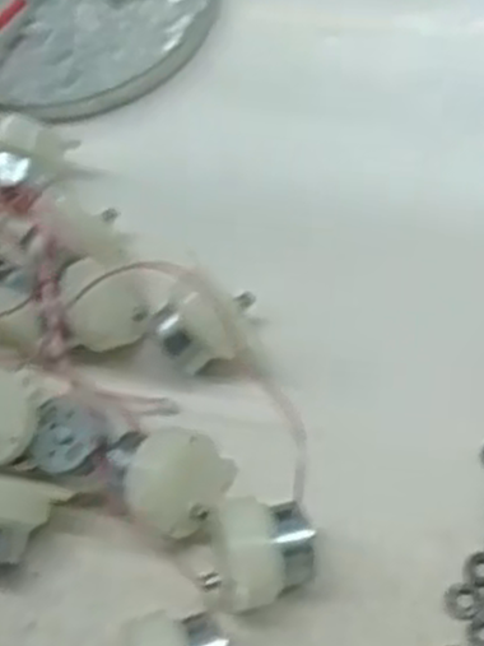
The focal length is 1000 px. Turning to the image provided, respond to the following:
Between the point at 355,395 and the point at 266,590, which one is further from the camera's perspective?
the point at 355,395

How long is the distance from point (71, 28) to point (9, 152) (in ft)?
0.291

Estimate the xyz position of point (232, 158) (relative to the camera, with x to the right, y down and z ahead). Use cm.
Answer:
(-0.3, -6.3, 38.8)

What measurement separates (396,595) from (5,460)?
0.123 m

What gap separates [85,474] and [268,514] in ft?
0.205

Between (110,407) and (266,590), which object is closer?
(266,590)

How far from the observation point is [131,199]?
14.80 inches

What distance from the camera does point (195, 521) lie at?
0.301 m

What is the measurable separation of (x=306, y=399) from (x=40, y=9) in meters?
0.230

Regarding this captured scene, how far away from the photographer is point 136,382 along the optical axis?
343mm

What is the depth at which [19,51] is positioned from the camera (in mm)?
438

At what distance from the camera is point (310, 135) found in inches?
15.43

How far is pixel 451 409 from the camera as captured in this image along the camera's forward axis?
1.049 feet

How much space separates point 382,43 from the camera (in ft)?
1.334

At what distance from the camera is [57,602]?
1.021 feet

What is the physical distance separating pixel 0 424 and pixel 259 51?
7.87 inches

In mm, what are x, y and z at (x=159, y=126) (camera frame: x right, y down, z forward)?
(-32, -76, 394)

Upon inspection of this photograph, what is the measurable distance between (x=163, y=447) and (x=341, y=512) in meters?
0.059

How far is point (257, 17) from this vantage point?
0.423 meters

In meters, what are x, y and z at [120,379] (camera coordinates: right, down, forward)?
(-0.041, 0.019, 0.342)
